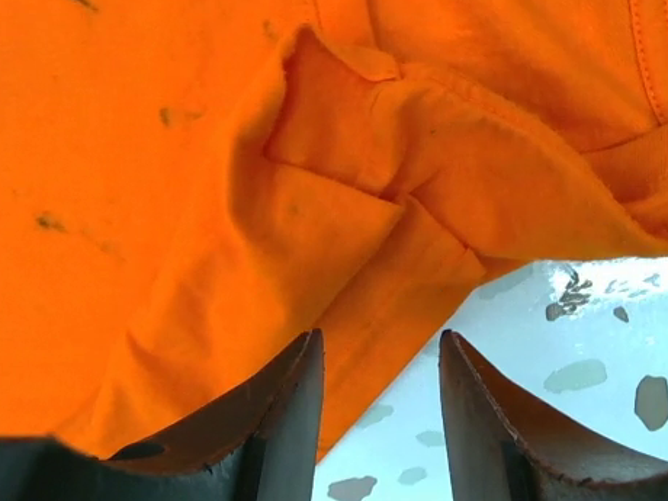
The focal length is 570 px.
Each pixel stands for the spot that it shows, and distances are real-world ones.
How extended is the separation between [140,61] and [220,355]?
10.1cm

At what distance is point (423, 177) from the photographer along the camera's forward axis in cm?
16.5

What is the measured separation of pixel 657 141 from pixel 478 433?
0.116m

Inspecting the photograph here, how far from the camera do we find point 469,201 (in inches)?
6.40

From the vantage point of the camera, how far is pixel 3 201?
8.76 inches

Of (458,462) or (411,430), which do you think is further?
(411,430)

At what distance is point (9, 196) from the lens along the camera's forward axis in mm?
221

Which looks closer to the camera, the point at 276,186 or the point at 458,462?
the point at 458,462

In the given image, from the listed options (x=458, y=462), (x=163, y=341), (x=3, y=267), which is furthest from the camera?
(x=3, y=267)

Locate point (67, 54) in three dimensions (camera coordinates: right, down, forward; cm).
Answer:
(-8.9, -6.5, 20.2)

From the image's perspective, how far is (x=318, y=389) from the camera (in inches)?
5.28

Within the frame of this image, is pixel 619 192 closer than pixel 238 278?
Yes

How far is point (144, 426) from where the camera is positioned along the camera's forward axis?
0.211 metres

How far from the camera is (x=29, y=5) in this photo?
0.659 ft

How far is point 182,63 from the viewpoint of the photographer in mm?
193

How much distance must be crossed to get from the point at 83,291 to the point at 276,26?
122 mm

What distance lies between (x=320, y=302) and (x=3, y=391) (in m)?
0.157

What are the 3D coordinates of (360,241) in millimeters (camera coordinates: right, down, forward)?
(8, -2, 163)

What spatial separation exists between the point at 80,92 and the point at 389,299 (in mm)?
127

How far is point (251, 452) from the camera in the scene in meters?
0.074

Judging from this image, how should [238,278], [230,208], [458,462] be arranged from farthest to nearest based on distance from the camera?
[238,278]
[230,208]
[458,462]

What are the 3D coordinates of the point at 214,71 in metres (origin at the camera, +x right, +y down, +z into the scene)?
(-0.038, -0.057, 0.191)
